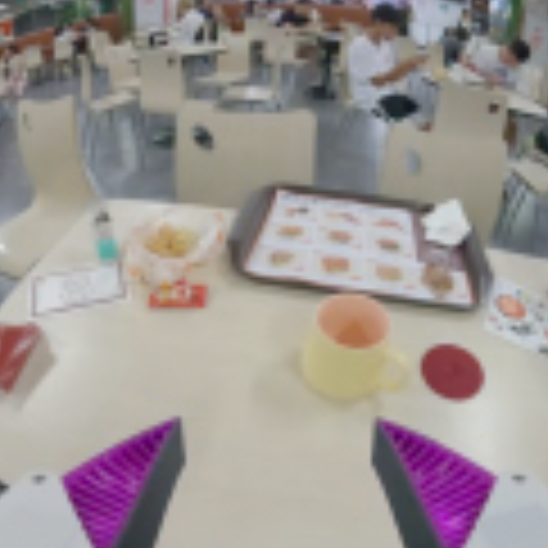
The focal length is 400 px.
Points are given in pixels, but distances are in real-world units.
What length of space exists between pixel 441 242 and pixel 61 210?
4.309ft

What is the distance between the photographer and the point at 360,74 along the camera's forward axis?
2.332 m

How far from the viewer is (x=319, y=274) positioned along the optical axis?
60.4 centimetres

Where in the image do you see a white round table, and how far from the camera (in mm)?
[228, 409], 423 mm

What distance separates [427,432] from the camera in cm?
39.9

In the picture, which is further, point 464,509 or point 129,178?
point 129,178

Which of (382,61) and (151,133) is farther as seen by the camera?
(151,133)

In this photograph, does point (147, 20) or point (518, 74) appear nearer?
point (518, 74)

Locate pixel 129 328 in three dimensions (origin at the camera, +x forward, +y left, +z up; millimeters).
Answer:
(513, 198, -73)

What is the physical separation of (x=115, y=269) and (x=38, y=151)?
3.270 feet

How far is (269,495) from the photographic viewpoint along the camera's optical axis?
344 millimetres

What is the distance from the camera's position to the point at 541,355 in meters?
0.479

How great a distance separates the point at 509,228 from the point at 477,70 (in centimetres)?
130.0

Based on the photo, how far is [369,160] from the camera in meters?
3.012

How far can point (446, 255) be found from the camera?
646 mm

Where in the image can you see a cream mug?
(350, 346)

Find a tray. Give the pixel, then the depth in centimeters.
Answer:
[355,242], 66.8 centimeters

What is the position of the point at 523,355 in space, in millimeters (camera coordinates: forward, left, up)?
(482, -360, -117)

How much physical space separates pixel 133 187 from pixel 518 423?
109.08 inches

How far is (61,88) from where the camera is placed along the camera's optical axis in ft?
16.737

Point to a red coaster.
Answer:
(455, 369)
